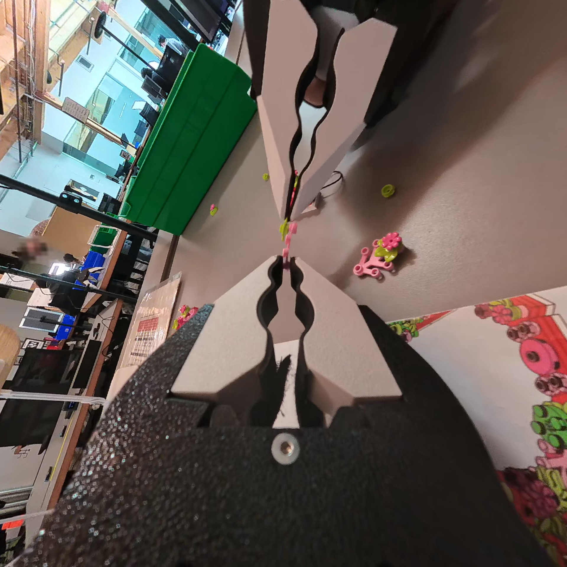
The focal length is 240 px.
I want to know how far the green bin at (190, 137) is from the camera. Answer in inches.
approx. 14.3 inches

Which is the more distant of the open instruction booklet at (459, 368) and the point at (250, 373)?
the open instruction booklet at (459, 368)

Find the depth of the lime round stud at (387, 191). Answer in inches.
approx. 5.9 inches

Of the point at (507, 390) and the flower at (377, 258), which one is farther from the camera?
the flower at (377, 258)

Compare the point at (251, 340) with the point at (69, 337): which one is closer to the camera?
the point at (251, 340)

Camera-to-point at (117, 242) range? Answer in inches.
approx. 60.0 inches

